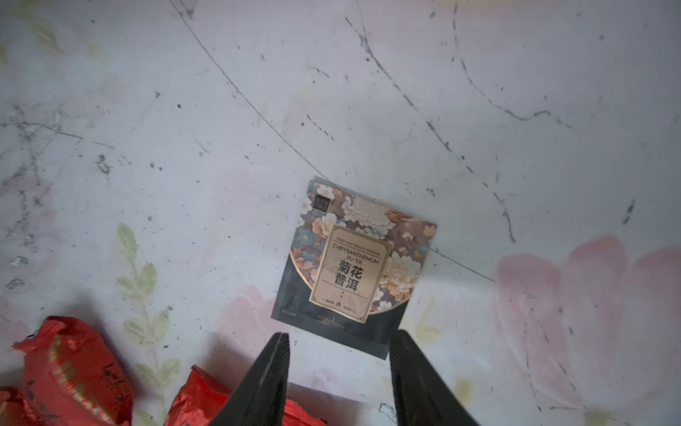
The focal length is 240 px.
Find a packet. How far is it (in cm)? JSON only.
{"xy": [360, 246], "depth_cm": 14.7}
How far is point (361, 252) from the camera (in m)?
0.148
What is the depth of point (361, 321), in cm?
15.2
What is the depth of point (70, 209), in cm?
17.3
